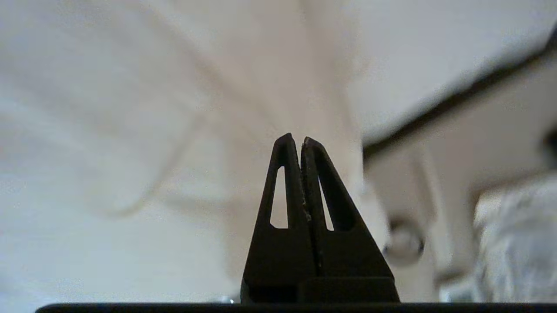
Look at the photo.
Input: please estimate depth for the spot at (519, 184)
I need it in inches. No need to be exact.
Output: 15 in
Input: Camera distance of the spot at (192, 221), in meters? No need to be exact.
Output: 0.21 m
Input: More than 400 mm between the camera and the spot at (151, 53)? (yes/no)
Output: No
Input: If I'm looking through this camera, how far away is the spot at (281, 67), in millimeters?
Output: 209 mm
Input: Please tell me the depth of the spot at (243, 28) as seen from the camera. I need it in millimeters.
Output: 191 mm
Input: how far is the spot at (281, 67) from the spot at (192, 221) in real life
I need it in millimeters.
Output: 132 mm
